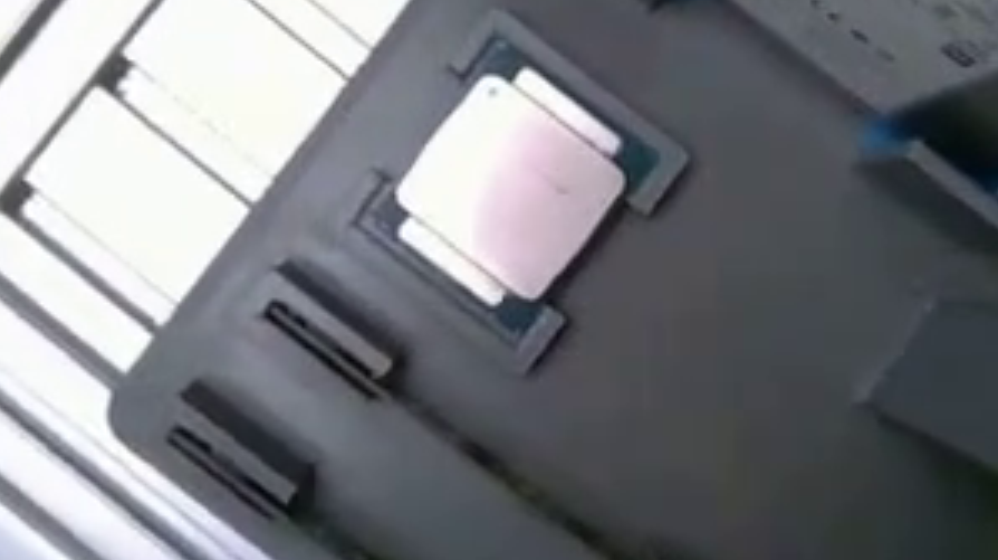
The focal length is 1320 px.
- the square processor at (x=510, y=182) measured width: 4.3 cm
